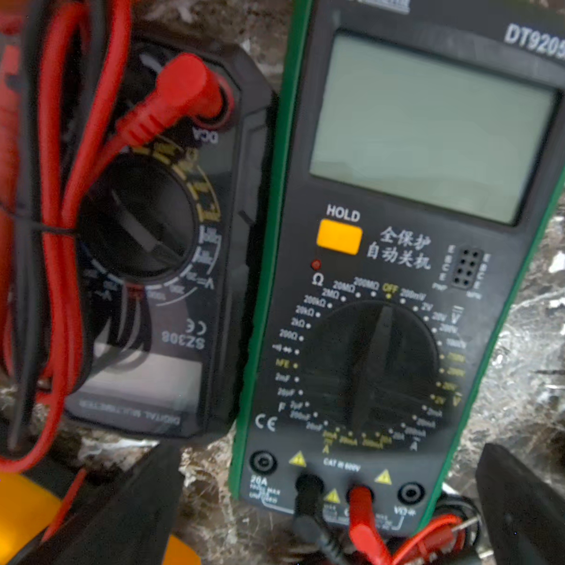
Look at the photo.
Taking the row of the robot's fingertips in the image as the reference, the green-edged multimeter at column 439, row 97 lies above it.
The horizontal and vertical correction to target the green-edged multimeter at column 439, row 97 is 3.0 cm to the right and 9.1 cm up.
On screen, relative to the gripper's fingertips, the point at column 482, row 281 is higher.
